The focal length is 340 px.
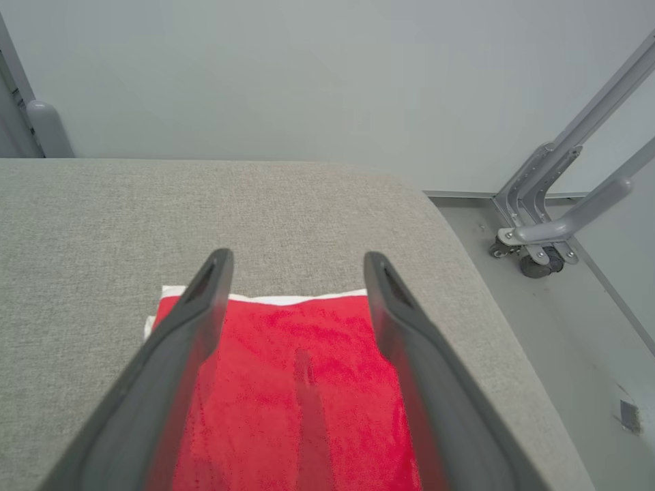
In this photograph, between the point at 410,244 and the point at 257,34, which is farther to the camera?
the point at 257,34

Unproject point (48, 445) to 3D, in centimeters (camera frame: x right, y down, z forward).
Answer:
(-12.7, 9.2, 13.7)

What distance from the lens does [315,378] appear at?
17.1cm

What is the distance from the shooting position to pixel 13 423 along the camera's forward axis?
13.7cm

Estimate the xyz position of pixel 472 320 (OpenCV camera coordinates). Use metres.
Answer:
(0.108, 0.056, 0.256)

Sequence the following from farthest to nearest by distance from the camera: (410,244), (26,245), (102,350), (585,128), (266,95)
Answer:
(585,128) > (266,95) > (410,244) > (26,245) > (102,350)

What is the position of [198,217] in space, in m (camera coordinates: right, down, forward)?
(-0.096, -0.021, 0.240)

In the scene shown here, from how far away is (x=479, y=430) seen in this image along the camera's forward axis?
0.058 m

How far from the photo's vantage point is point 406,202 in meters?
0.328

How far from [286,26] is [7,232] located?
41.8 centimetres

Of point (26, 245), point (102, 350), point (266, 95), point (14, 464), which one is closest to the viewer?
point (14, 464)

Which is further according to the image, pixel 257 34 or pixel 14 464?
pixel 257 34

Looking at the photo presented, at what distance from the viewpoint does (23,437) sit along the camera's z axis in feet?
0.445

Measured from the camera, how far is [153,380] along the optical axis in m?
0.063

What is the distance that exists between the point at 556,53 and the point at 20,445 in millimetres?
818

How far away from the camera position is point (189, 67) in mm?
457

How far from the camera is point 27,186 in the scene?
0.221 metres

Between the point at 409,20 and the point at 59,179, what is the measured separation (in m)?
0.493

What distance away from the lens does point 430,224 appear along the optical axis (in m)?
0.317

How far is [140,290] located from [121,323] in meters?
0.022

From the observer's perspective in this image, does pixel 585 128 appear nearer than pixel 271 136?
No

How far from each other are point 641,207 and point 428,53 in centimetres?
54.1

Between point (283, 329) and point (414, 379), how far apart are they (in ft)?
0.387
